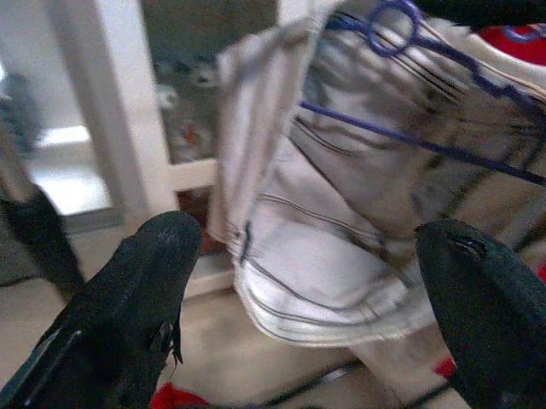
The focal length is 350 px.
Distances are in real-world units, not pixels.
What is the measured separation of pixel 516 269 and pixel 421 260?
31mm

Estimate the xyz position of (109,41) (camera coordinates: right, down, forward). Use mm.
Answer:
(-277, -271, 571)

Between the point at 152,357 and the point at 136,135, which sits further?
the point at 136,135

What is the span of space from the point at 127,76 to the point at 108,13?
0.330 ft

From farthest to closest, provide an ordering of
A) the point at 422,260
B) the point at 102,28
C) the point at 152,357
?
the point at 102,28, the point at 422,260, the point at 152,357

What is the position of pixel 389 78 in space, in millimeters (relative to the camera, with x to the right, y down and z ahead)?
(108, -120, 330)

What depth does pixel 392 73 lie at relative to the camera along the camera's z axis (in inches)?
12.85

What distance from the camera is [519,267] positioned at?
70 mm

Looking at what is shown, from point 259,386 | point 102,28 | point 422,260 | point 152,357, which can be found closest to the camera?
point 152,357

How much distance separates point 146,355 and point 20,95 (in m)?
1.09

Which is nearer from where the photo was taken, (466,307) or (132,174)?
(466,307)

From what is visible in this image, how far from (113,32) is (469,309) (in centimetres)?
65.9

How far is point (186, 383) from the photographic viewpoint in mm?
828

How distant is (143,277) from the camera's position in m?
0.07

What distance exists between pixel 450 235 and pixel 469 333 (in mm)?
23

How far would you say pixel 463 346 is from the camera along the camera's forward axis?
0.255 feet

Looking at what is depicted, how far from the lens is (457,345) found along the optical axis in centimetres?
8.0

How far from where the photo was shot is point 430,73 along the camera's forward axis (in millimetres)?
319

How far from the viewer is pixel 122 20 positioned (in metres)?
0.56

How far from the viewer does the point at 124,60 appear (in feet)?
1.96

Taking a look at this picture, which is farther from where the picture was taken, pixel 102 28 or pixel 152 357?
pixel 102 28

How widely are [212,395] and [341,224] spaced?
652 millimetres

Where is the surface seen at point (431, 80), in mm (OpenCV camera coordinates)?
(144, -116, 321)
